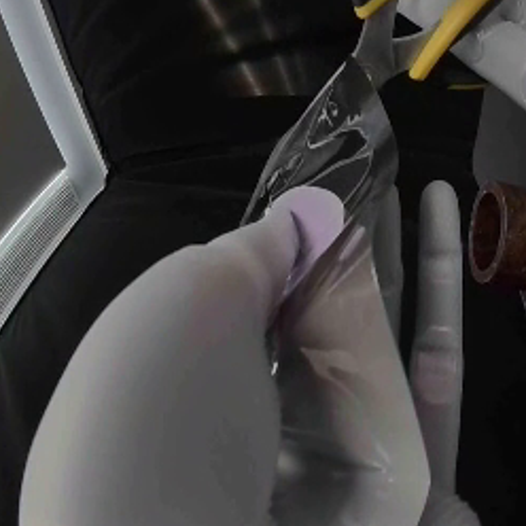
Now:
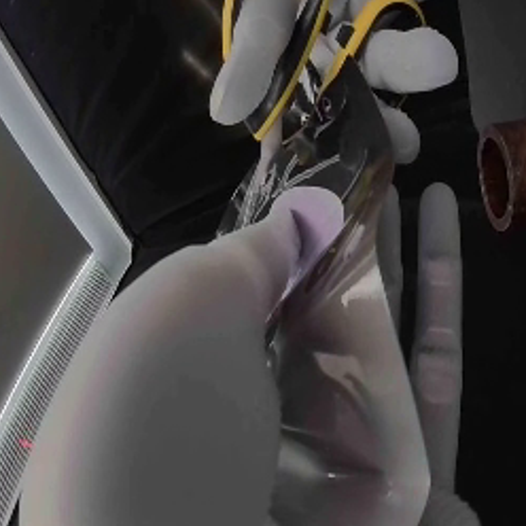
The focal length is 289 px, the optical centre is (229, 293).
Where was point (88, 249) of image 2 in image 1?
[61, 163]
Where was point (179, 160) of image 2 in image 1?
[171, 98]
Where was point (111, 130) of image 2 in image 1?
[108, 47]
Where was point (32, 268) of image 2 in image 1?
[1, 169]
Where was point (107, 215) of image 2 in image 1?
[87, 133]
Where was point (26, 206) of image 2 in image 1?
[5, 103]
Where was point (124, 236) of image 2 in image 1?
[100, 160]
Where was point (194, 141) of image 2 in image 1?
[190, 84]
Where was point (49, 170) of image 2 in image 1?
[36, 72]
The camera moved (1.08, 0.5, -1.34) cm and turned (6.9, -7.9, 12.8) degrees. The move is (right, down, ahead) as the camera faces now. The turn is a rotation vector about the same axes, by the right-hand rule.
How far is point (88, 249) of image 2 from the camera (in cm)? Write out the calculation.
Same point in image 1: (61, 163)
Lens distortion: too large to triangulate
Depth ≈ 123.8 cm
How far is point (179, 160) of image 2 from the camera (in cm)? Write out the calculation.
Same point in image 1: (171, 98)
Lens distortion: too large to triangulate
Depth ≈ 109.4 cm
